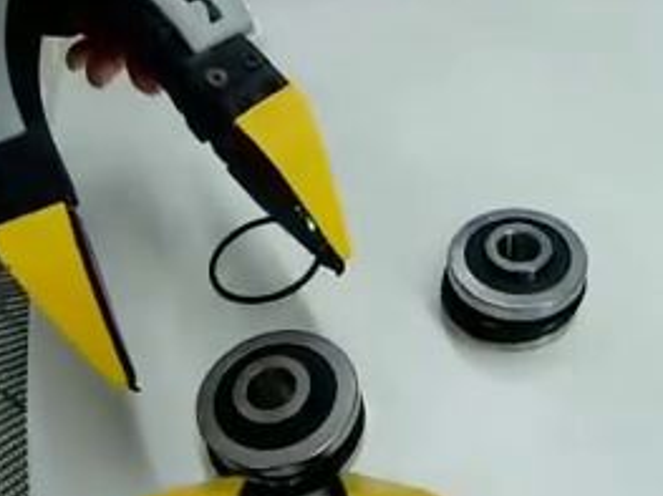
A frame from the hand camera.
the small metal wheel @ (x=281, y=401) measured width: 0.04 m
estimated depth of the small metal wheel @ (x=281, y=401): 0.13 m
